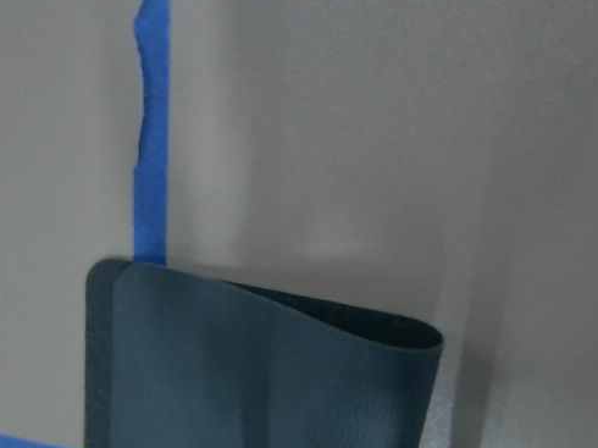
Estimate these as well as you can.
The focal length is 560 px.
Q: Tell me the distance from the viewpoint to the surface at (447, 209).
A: 14.7 cm
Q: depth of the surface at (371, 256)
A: 15.6 cm
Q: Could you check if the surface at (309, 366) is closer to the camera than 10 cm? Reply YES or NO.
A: NO
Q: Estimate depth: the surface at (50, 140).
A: 16.5 cm
